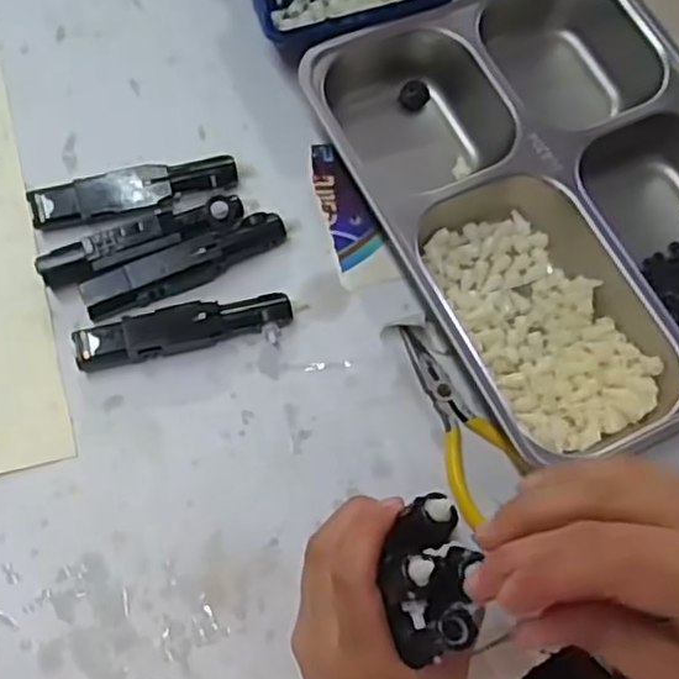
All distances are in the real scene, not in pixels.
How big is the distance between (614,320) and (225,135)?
24.7 cm

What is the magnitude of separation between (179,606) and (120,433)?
0.097m

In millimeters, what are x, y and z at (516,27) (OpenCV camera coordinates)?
(108, -196, 506)

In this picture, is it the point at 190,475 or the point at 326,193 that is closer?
the point at 190,475

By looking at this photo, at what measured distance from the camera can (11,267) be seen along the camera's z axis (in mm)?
421

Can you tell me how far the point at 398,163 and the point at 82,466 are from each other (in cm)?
26.3

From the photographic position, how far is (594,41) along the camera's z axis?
1.620ft

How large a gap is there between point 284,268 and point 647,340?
7.76 inches

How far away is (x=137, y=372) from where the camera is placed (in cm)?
41.3

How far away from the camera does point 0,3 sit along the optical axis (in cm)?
48.2

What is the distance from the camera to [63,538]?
375 millimetres

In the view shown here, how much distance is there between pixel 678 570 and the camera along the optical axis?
0.710 ft

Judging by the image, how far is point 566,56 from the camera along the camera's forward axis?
506 millimetres

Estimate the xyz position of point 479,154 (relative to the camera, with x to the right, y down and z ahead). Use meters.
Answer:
(0.080, -0.108, 0.467)

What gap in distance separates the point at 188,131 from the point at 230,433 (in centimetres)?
18.9

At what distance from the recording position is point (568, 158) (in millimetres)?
441

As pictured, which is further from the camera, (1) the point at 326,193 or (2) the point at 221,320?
(1) the point at 326,193

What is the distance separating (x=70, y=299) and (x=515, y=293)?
0.252 meters

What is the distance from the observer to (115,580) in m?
0.372

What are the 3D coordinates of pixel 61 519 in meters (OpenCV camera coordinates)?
(-0.147, 0.095, 0.379)
